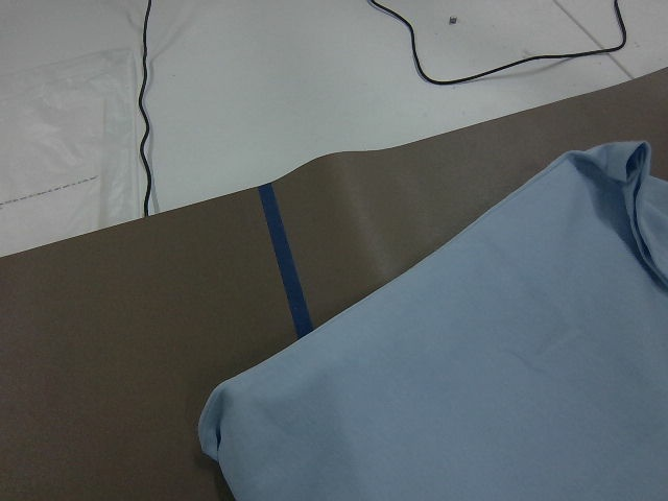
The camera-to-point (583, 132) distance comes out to 34.8 centimeters.
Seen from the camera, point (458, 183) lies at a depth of 33.4 centimeters.
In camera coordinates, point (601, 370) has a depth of 25.7 centimeters.
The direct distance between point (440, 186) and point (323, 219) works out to 8.5 centimeters.
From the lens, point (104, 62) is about 61.9 centimeters away.
